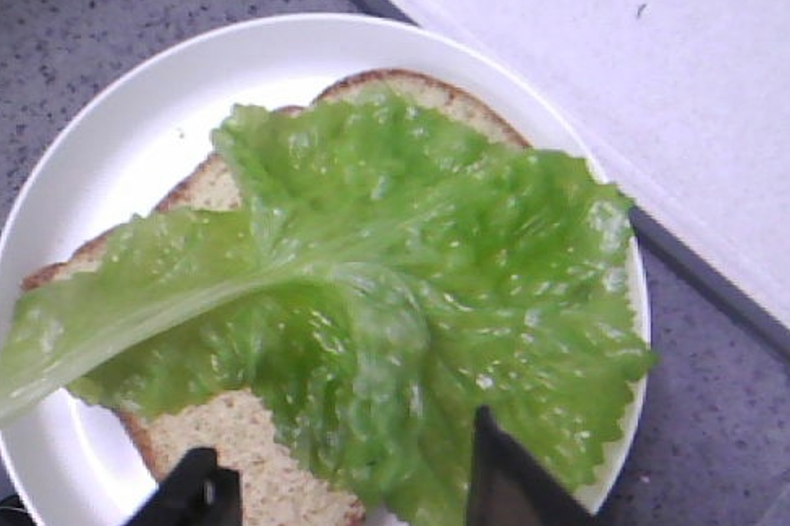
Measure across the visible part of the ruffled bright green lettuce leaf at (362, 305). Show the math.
True size ≈ 14.0 cm
Edges: (107, 251), (647, 367)
Size in the image = sqrt((647 - 107)^2 + (367 - 251)^2) = 552 px
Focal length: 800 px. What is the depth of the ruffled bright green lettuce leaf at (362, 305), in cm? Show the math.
Distance = focal length * true size / size in the image = 800 * 14.0 / 552 = 20.3 cm
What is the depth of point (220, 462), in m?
0.10
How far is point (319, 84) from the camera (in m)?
0.26
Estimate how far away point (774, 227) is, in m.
0.24
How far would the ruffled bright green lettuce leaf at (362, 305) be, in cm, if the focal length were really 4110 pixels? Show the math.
Distance = focal length * true size / size in the image = 4110 * 14.0 / 552 = 104.2 cm
